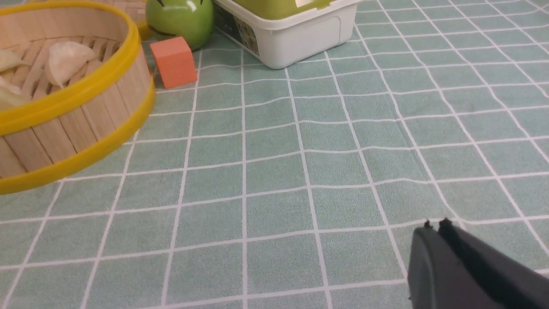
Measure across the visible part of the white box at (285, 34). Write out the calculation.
Actual span ≈ 14.8 cm
Opposite edges: (224, 34), (351, 34)
Span in the image = 351 − 224 = 127 px
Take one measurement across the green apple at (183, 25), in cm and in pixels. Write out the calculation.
Actual span ≈ 6.9 cm
Opposite edges: (148, 25), (213, 25)
Span in the image = 213 − 148 = 65 px
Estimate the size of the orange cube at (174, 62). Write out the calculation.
Actual span ≈ 4.6 cm
Opposite edges: (168, 39), (180, 85)
Span in the image = √((180 − 168)² + (85 − 39)²) = 48 px
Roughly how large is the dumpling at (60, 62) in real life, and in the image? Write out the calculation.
Actual span ≈ 4.4 cm
Opposite edges: (46, 76), (82, 44)
Span in the image = √((82 − 46)² + (76 − 44)²) = 48 px
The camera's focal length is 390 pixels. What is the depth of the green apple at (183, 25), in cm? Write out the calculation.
Depth = focal length × actual span / span in the image = 390 × 6.9 / 65 = 41.4 cm
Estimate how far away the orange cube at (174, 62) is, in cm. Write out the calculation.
Depth = focal length × actual span / span in the image = 390 × 4.6 / 48 = 37.4 cm
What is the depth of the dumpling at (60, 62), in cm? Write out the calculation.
Depth = focal length × actual span / span in the image = 390 × 4.4 / 48 = 35.8 cm
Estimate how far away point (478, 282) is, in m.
0.084
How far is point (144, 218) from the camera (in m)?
0.277
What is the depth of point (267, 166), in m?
0.309
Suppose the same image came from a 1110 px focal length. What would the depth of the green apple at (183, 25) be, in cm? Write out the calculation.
Depth = focal length × actual span / span in the image = 1110 × 6.9 / 65 = 117.8 cm
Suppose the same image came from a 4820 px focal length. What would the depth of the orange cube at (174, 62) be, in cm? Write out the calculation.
Depth = focal length × actual span / span in the image = 4820 × 4.6 / 48 = 461.9 cm
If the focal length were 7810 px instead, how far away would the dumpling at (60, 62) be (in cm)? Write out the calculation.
Depth = focal length × actual span / span in the image = 7810 × 4.4 / 48 = 715.9 cm
